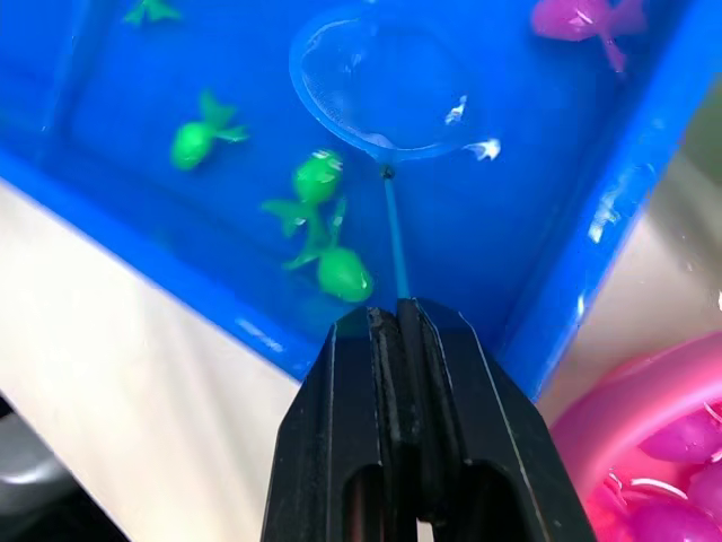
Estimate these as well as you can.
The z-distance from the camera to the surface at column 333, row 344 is 72 millimeters.
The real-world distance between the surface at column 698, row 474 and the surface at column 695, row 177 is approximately 99 millimeters.
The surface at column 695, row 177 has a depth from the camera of 153 millimeters.
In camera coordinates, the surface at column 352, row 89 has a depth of 164 millimeters.
